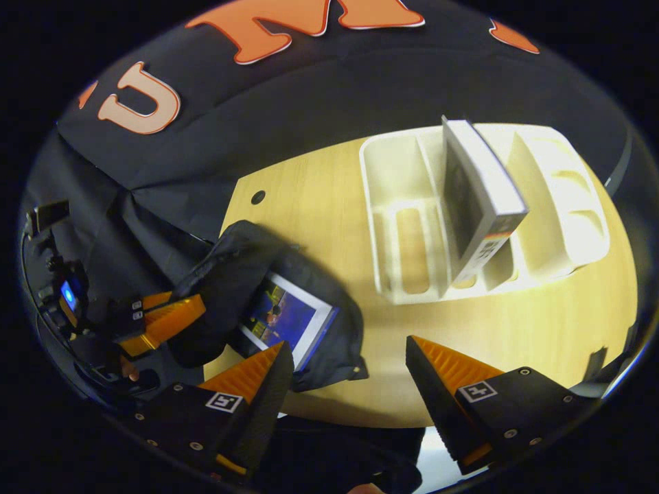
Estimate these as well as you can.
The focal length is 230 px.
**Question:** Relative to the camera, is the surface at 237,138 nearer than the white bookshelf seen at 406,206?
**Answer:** No

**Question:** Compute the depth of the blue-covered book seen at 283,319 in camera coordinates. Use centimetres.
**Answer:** 39.3 cm from the camera.

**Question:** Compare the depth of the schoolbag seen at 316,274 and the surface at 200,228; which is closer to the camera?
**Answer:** The schoolbag seen at 316,274 sits closer.

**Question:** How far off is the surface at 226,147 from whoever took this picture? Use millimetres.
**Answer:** Roughly 545 mm.

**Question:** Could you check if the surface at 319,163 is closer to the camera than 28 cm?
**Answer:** No

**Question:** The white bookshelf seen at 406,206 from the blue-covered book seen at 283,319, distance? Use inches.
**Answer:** I'd say 13.5 in.

